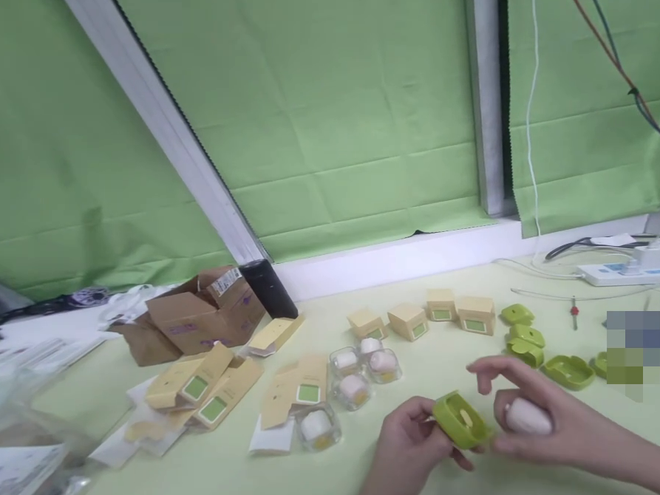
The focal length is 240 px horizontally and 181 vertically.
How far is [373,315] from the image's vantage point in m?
0.459

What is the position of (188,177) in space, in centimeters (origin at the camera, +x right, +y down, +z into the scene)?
(-34.3, -22.9, 63.9)

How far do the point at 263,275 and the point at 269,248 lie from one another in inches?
11.06

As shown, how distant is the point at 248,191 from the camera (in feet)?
2.210

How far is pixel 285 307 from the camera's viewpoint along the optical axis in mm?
579

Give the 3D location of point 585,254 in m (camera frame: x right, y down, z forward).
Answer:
(0.685, 0.024, 0.550)

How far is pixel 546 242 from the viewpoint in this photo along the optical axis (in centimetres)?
60.0

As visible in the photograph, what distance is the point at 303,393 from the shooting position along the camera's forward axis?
35.6cm

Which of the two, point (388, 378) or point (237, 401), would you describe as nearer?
point (388, 378)

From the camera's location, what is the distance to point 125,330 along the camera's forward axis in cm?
57.5

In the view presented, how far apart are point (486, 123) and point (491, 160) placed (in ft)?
0.377

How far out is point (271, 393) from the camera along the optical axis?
1.223 feet

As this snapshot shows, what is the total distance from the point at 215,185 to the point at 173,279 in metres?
0.497

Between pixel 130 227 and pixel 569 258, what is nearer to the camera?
pixel 569 258

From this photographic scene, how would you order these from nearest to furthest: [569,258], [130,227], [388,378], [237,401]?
1. [388,378]
2. [237,401]
3. [569,258]
4. [130,227]

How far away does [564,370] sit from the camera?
0.285 metres

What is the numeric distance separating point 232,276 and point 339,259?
10.72 inches

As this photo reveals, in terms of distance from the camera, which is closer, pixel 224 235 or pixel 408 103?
pixel 408 103

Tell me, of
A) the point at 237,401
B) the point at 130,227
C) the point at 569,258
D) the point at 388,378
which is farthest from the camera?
the point at 130,227

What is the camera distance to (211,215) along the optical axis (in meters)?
0.675

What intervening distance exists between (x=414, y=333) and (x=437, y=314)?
2.84 inches

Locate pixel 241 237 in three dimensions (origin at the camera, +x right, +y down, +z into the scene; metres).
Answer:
(-0.242, -0.036, 0.702)

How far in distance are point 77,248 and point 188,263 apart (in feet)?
1.078
